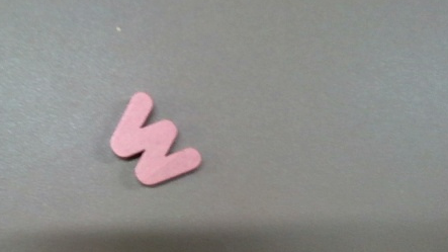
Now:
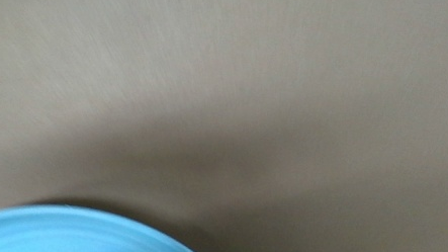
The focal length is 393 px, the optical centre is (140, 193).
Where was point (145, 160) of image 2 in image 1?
out of view
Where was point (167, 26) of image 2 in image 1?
out of view
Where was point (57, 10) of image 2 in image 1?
out of view
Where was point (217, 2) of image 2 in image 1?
out of view
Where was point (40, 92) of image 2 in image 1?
out of view
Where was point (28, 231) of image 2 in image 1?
out of view
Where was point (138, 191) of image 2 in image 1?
out of view
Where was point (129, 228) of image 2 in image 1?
out of view
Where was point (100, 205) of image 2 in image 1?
out of view
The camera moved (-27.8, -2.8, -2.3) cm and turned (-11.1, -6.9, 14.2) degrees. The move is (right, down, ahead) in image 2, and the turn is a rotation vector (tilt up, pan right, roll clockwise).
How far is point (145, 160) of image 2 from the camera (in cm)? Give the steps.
Match in image 1: out of view, so can't triangulate
Depth by eye ≈ 17.6 cm
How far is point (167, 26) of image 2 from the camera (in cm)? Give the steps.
Match in image 1: out of view, so can't triangulate
Depth by eye ≈ 16.3 cm
